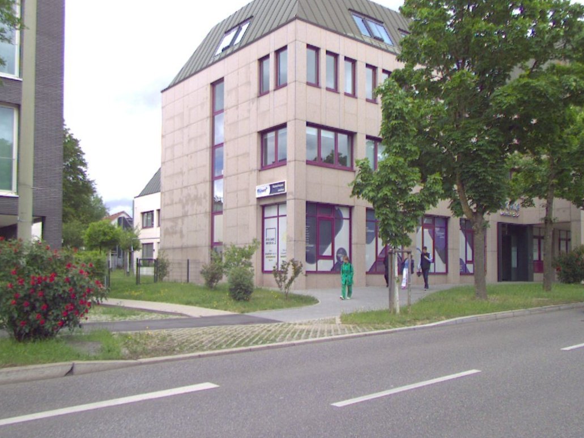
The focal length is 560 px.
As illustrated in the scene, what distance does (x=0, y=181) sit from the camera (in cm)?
1630

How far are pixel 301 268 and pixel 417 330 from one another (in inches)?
469

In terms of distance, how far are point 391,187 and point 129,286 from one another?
15.2 metres

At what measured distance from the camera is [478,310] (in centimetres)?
1469

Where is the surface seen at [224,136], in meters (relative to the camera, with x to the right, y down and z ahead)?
(-3.39, -3.93, 27.95)

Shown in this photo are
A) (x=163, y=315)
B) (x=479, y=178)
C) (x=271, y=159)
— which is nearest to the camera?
(x=163, y=315)

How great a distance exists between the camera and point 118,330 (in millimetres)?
10953

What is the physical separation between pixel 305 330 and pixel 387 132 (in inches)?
249

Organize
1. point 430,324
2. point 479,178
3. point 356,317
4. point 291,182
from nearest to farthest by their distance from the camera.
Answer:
point 430,324, point 356,317, point 479,178, point 291,182

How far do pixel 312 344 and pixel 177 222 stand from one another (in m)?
22.9

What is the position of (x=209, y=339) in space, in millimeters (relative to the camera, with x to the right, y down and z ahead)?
(-1511, 2103, 10059)

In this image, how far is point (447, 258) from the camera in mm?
30986

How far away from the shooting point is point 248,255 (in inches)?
831

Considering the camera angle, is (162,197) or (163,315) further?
(162,197)

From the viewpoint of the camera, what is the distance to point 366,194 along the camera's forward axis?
15.0m

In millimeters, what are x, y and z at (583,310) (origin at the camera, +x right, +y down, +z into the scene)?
(8364, 2566, 17050)

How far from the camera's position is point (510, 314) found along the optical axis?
15.2 metres

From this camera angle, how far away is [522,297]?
60.1ft

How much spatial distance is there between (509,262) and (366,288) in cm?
1678

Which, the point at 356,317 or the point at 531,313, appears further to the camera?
the point at 531,313

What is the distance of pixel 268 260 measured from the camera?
25.4 meters

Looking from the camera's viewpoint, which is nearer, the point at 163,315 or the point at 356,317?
the point at 356,317

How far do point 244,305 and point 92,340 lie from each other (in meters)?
9.11
